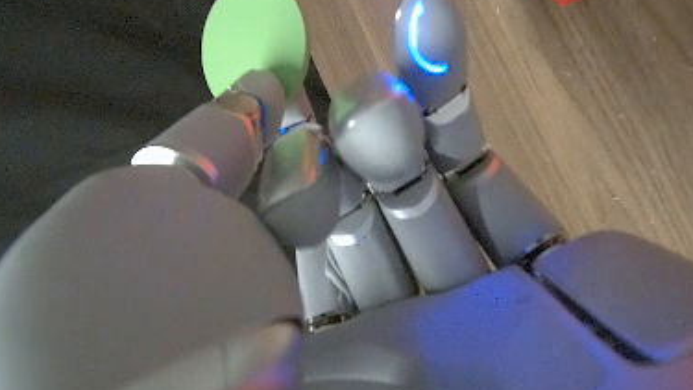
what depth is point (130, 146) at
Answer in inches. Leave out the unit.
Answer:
22.0
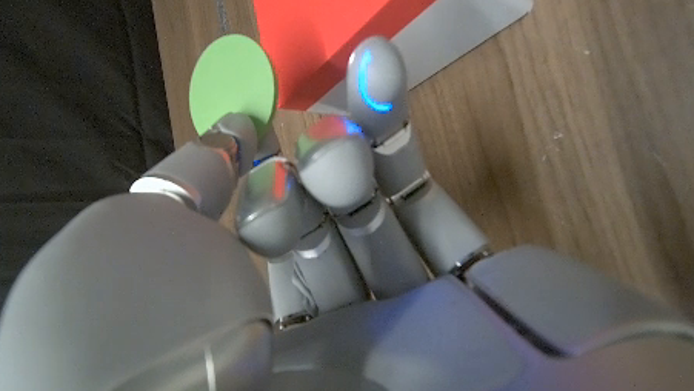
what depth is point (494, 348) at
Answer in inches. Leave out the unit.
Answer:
2.5
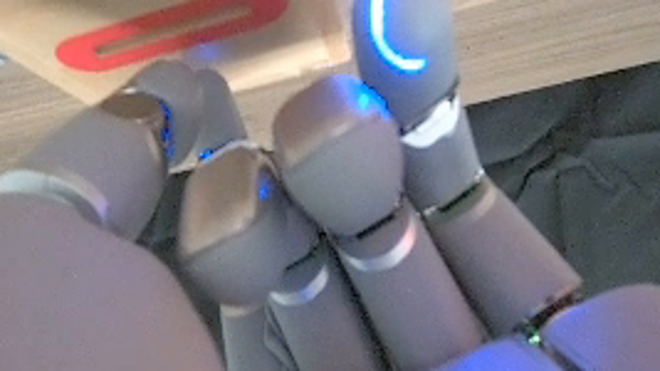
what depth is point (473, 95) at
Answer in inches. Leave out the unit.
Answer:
19.7
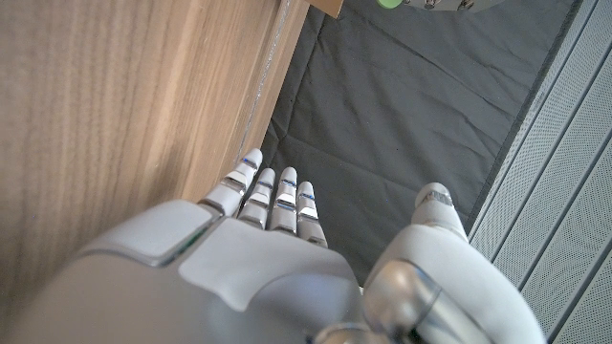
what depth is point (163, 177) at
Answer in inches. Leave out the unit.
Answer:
7.1
